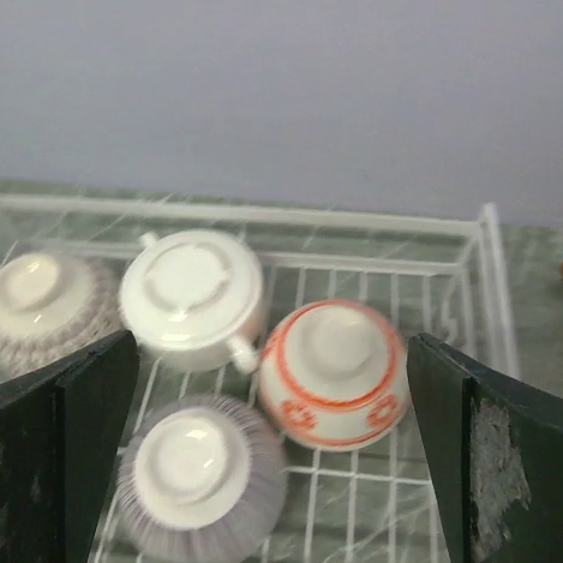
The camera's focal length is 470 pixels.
As viewed by the camera, the dish rack at (x=359, y=515) sits, relative to the gripper fingers, on the right.
Considering only the image's vertical axis, the way the dish rack at (x=359, y=515) lies from the bowl at (x=191, y=291) is down.
If the bowl at (x=191, y=291) were picked up and set down at the dish rack at (x=359, y=515), it would have traveled across the image to the right.
